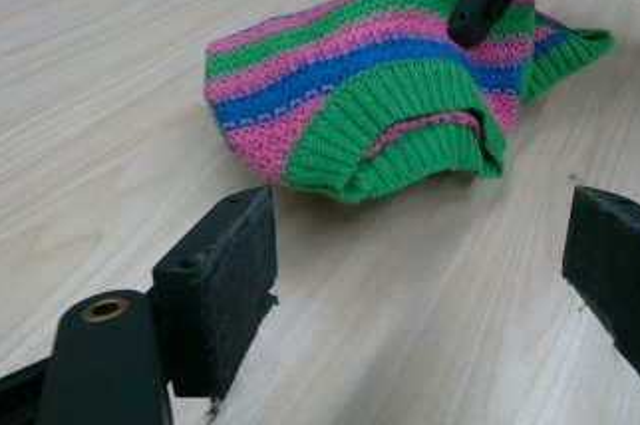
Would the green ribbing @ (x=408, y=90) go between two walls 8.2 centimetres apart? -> yes
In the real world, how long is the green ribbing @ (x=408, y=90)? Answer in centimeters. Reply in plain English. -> 8.0 centimetres end to end.
